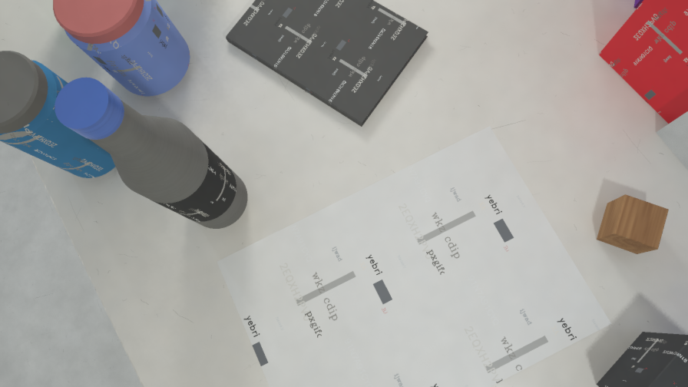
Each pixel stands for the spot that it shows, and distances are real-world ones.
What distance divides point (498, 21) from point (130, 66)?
0.368 metres

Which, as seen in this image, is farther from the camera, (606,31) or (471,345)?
(606,31)

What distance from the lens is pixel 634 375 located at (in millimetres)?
385

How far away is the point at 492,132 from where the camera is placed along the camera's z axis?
0.487 metres

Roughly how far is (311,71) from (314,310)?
0.783 ft

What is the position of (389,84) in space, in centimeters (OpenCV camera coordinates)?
(4.6, -11.0, 49.7)

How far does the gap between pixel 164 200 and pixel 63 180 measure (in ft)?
0.704

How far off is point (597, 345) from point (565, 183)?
5.81 inches

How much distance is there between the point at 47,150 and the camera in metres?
0.422

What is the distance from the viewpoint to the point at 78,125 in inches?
10.42

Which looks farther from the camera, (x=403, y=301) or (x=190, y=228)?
(x=190, y=228)

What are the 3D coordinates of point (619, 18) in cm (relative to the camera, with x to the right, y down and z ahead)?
(28.1, -17.8, 50.6)

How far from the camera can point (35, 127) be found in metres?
0.391

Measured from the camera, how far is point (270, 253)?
0.475 m

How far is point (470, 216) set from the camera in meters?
0.469

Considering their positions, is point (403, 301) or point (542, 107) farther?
point (542, 107)

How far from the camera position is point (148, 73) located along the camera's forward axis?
478 millimetres
